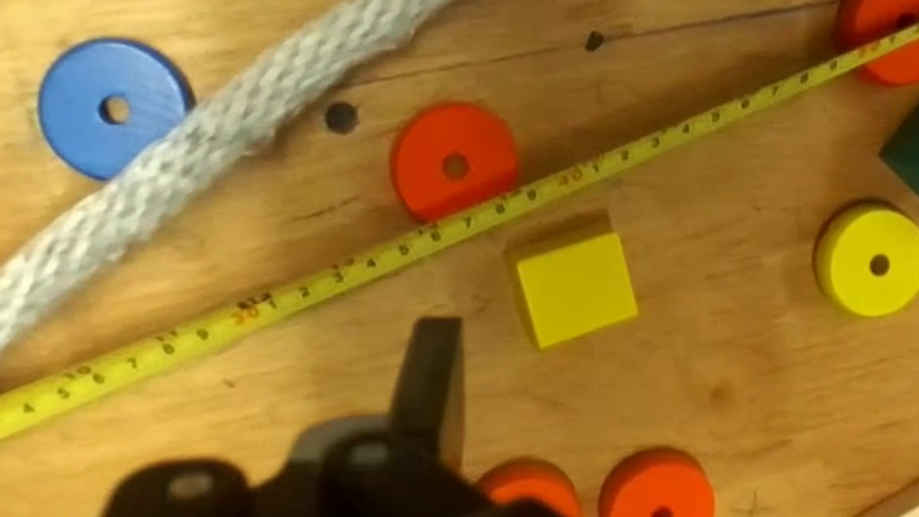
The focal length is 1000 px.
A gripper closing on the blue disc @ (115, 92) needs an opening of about 3.7 cm.
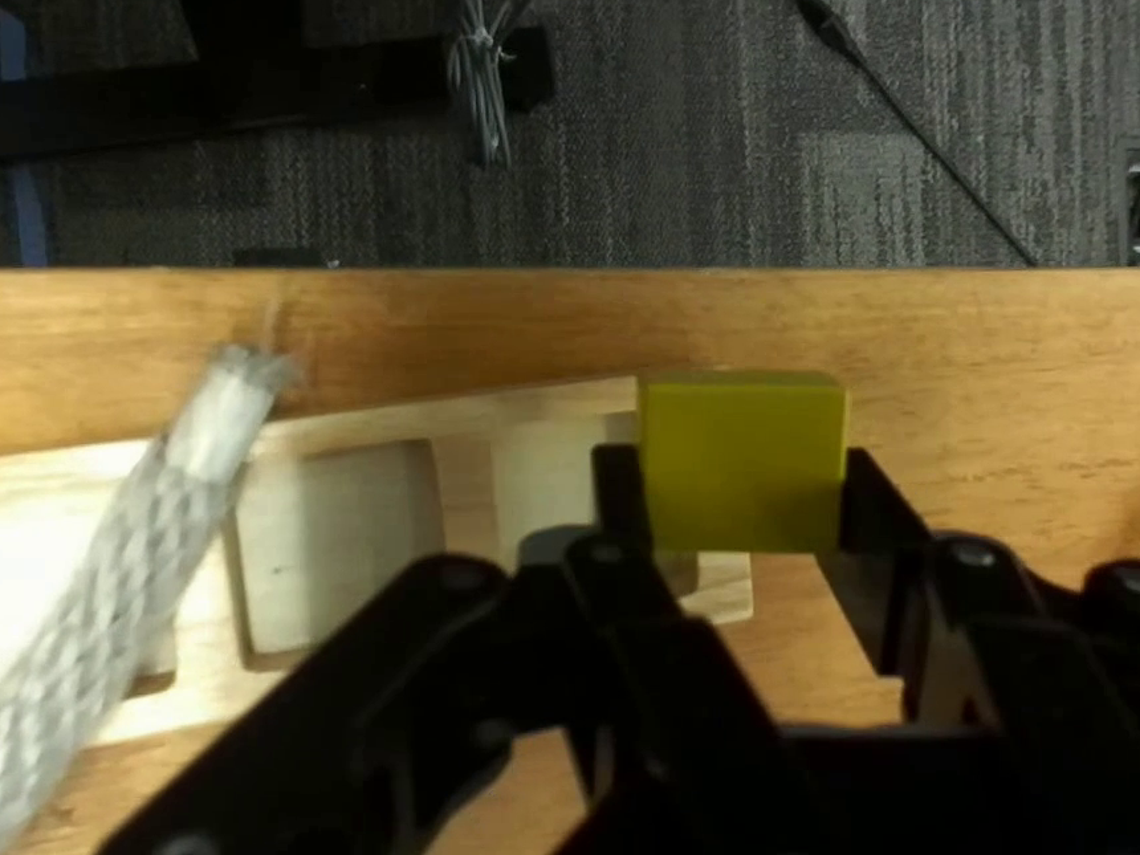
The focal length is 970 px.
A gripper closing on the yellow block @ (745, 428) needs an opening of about 3.2 cm.
